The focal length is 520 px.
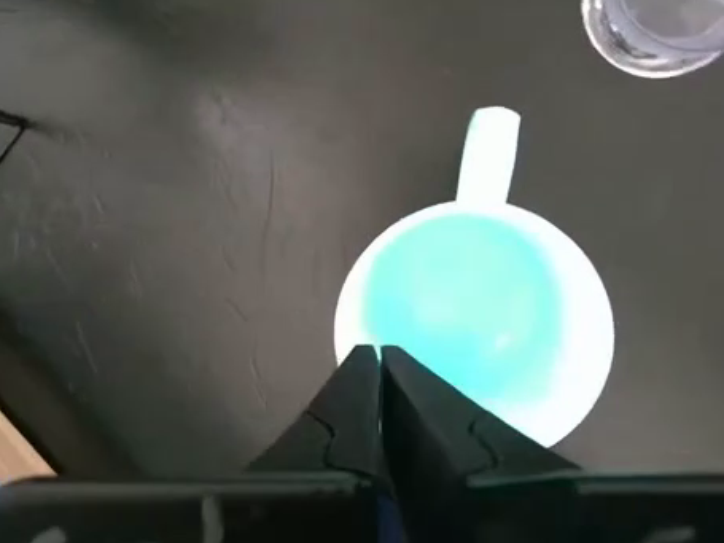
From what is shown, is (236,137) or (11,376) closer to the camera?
(236,137)

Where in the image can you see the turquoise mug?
(478, 322)

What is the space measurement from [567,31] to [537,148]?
53mm

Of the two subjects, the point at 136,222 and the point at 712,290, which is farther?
the point at 136,222

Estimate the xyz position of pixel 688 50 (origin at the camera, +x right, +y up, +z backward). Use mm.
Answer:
(142, 96, -234)

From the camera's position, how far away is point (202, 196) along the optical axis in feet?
0.883

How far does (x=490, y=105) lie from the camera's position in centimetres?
24.7

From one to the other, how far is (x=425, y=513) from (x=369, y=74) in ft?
0.729

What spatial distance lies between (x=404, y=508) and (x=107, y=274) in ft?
0.827

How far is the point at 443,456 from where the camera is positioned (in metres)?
0.063

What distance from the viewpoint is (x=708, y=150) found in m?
0.238

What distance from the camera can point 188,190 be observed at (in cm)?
27.0

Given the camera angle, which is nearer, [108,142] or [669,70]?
[669,70]

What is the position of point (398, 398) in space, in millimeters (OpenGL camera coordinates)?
(6, -21, -83)

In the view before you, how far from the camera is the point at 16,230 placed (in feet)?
0.935

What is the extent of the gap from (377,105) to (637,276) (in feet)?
0.480

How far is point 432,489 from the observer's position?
0.067m

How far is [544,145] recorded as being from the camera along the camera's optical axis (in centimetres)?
24.6
